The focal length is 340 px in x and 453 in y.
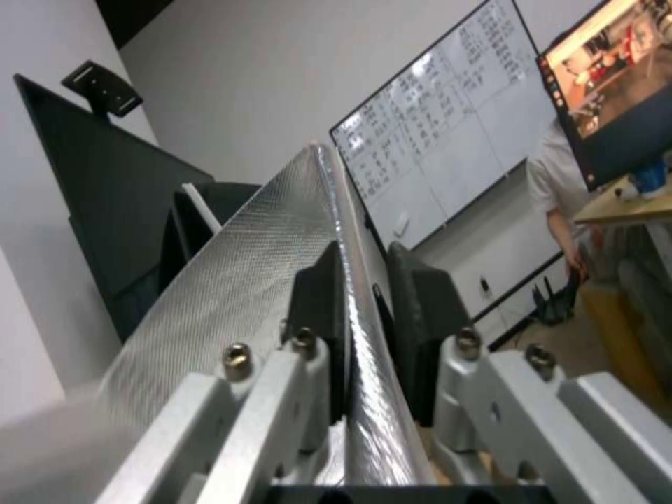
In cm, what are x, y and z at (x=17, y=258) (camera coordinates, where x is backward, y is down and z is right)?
(-79.1, 0.8, -75.3)

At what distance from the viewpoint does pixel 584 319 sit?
2.300m

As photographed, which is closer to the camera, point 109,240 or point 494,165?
point 109,240

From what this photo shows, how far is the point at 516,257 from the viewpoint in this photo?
2730 millimetres

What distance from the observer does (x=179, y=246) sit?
109.8cm

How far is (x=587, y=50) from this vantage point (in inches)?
37.94

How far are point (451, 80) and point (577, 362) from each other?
1573 millimetres

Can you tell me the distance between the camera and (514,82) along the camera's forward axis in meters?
2.366

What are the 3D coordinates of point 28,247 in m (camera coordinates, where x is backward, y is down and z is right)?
(-0.826, -0.012, -0.761)

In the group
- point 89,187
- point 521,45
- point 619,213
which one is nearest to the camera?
point 89,187

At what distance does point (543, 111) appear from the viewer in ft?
7.736

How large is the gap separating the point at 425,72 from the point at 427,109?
7.74 inches

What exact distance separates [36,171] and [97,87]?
26.0 centimetres

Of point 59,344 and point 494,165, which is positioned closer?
point 59,344

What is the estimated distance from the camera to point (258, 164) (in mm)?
2662

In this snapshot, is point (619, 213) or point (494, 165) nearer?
point (619, 213)

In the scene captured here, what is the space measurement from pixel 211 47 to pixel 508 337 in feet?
9.602

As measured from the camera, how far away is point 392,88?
2.419 meters

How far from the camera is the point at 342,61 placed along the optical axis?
2.599 m

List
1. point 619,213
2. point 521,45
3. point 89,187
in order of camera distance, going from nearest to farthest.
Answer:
point 89,187, point 619,213, point 521,45

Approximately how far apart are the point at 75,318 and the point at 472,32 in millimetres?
2558

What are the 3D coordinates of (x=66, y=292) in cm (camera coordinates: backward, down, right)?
(-87.3, 7.4, -70.3)

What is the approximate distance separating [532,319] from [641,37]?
2.141 m
